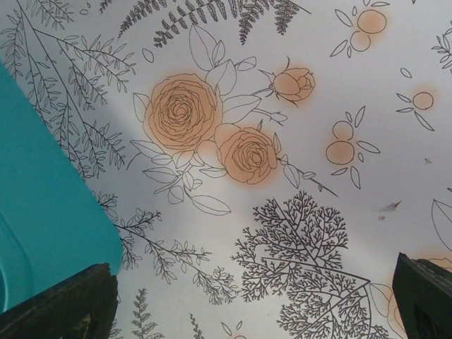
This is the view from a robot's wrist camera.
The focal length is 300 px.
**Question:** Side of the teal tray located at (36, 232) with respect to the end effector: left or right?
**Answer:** Left.

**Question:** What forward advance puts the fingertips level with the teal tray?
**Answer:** Approx. 2.2 cm.

